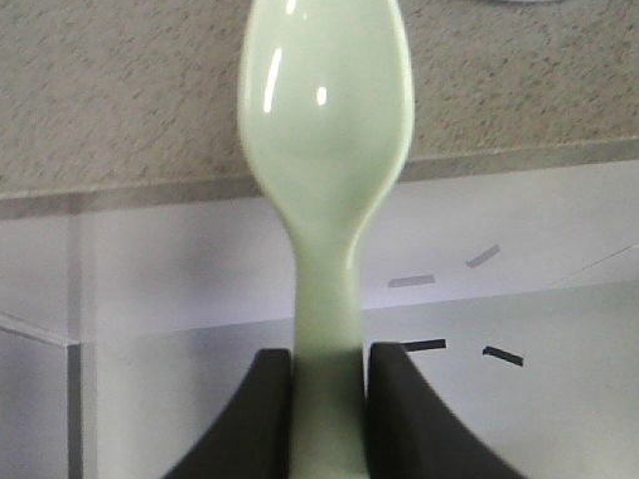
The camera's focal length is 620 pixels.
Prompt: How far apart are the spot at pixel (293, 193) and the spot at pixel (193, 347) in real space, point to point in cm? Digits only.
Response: 108.5

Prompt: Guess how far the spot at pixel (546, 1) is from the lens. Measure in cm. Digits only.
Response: 38.1

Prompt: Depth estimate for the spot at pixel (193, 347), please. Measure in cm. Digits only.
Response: 117.1

